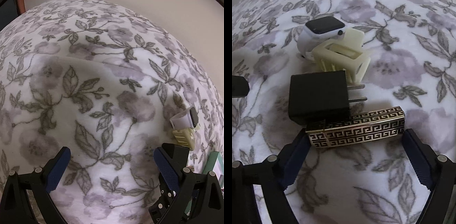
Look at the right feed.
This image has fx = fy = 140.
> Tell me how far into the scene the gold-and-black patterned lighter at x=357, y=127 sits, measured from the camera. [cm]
~10.4 cm
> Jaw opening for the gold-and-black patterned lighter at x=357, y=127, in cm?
~2.4 cm
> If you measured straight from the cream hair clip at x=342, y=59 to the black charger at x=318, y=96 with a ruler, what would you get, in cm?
~4.0 cm
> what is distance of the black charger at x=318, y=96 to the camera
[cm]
~10.9 cm
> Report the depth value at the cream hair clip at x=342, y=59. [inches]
~4.8 in
